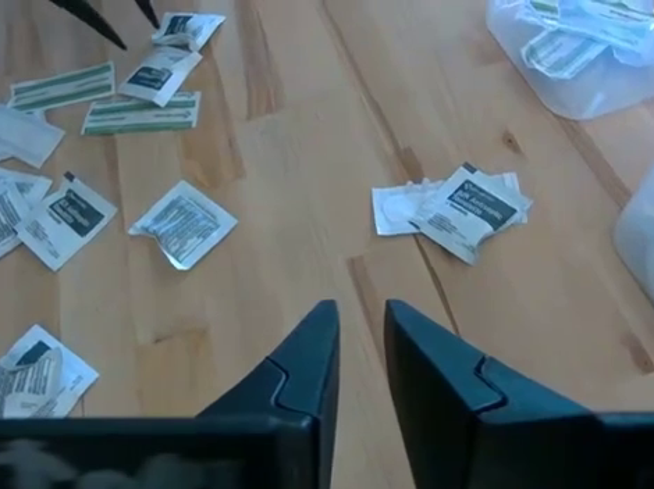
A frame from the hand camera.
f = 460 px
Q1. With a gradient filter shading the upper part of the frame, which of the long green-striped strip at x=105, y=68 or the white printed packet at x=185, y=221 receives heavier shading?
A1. The long green-striped strip

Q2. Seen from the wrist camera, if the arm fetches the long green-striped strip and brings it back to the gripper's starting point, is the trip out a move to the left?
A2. Yes

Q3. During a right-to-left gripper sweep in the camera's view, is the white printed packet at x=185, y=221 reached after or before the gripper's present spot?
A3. After

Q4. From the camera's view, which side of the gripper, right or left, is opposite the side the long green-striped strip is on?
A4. Right

